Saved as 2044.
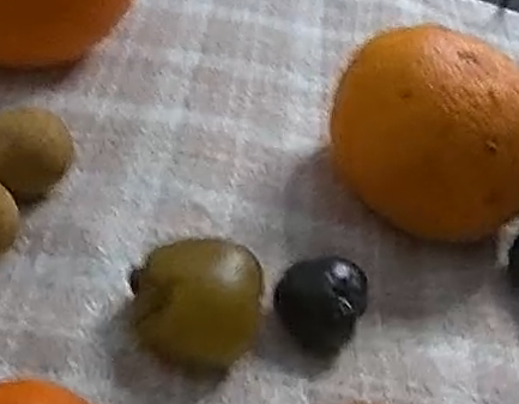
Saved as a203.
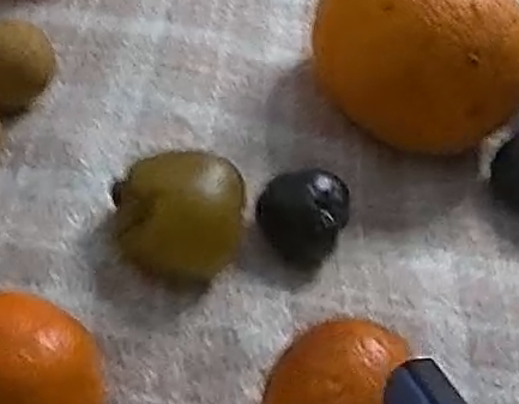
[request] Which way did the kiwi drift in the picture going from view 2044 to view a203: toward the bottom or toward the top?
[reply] Toward the top
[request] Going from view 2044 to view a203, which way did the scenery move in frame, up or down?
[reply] Up
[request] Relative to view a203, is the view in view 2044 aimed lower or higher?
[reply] Higher
